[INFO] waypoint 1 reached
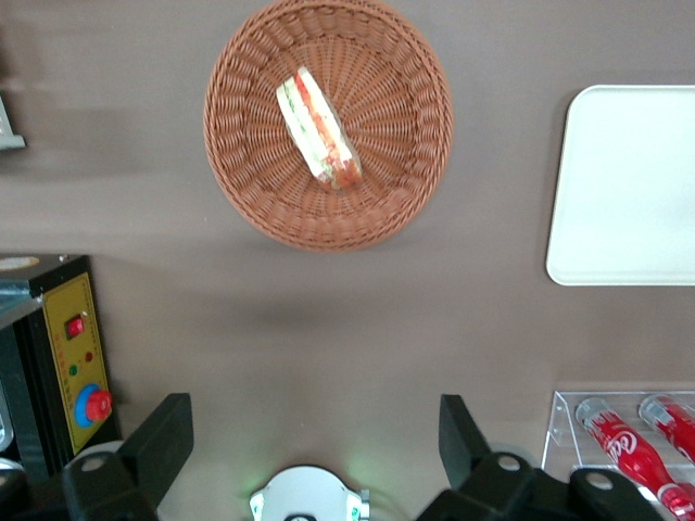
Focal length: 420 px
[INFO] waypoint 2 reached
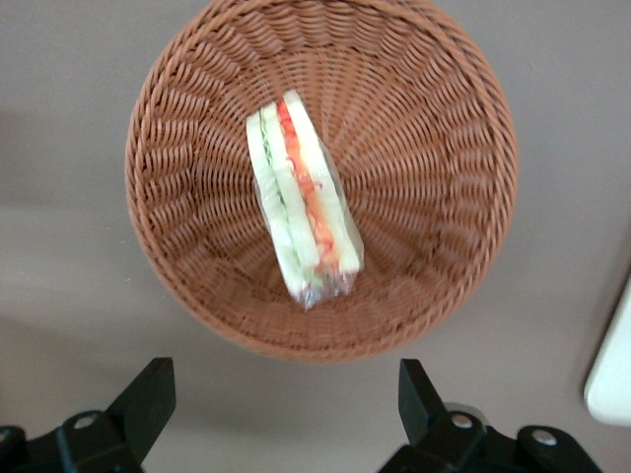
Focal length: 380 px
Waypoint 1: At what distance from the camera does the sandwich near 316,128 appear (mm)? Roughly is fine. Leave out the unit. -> 454
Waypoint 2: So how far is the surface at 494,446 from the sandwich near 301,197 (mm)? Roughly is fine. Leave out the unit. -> 178
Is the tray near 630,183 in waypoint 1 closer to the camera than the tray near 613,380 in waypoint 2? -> No
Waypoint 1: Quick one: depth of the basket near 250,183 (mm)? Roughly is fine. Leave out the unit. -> 545
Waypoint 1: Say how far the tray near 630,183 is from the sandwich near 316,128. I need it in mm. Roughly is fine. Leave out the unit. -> 435
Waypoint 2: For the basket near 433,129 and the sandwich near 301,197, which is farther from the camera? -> basket
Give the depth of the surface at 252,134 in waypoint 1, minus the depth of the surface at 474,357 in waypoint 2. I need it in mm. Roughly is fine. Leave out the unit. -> 147
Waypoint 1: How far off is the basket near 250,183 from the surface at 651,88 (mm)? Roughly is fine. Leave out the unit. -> 527
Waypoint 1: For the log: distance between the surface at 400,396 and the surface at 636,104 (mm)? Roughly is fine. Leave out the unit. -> 523
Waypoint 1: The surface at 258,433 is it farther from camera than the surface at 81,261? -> Yes
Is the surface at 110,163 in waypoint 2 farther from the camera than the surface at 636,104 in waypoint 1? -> No
